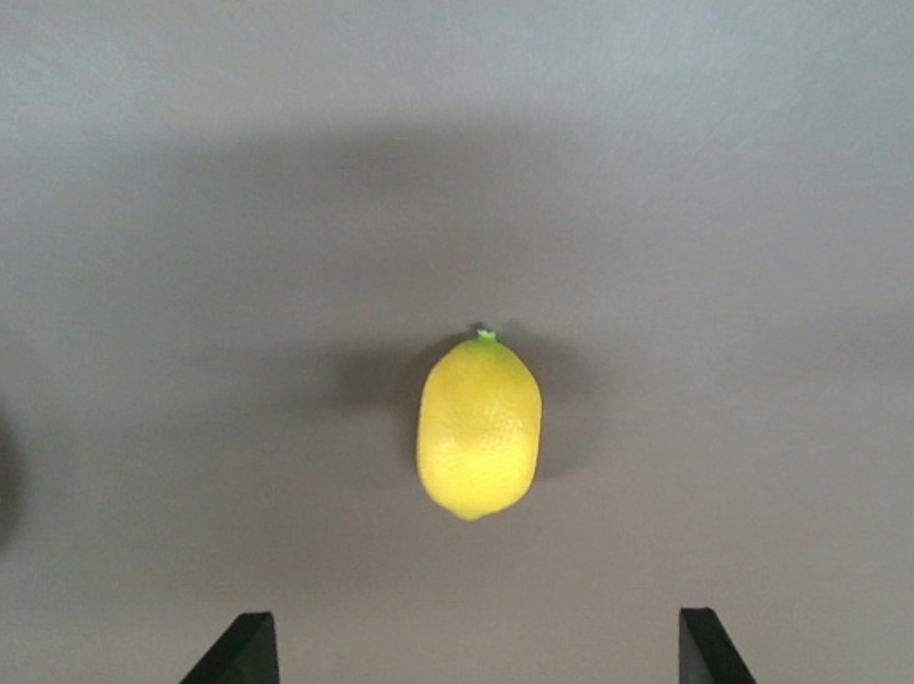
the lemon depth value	313 millimeters.
